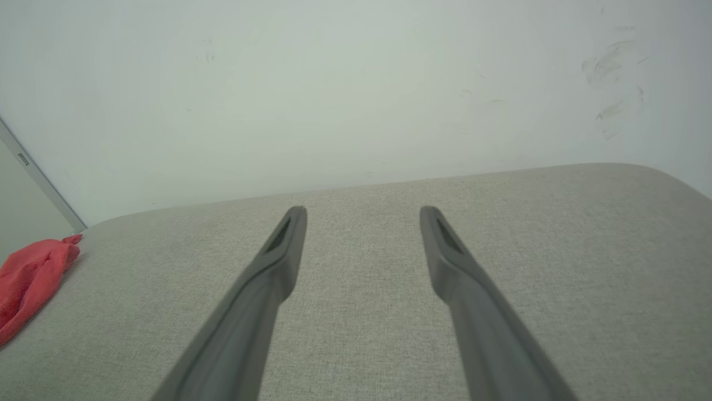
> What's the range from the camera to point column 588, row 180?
38.2 centimeters.
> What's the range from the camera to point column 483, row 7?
46.3 centimeters.
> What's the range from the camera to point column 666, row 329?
19.9 centimeters.
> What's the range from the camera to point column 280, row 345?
25.5 centimeters.
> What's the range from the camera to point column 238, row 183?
72.7 centimeters.
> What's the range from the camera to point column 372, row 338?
24.2 centimeters.
